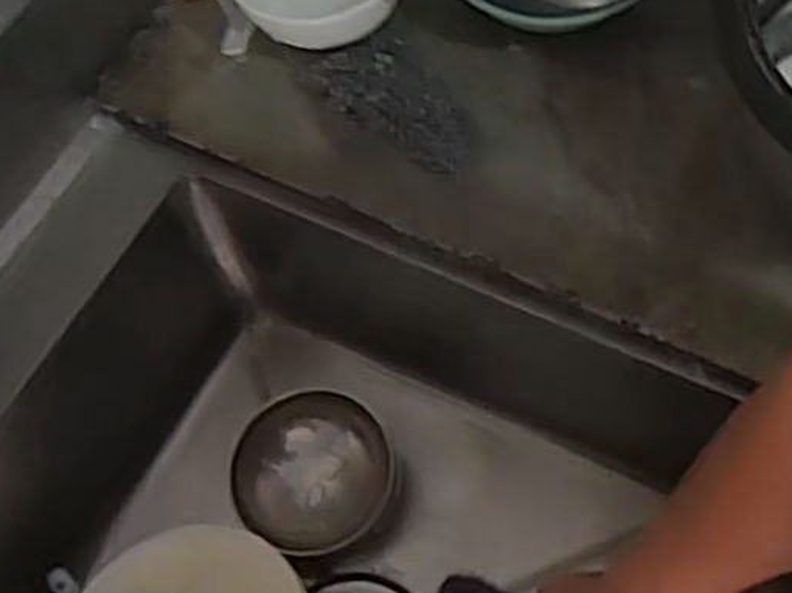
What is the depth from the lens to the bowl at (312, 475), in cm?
70.8
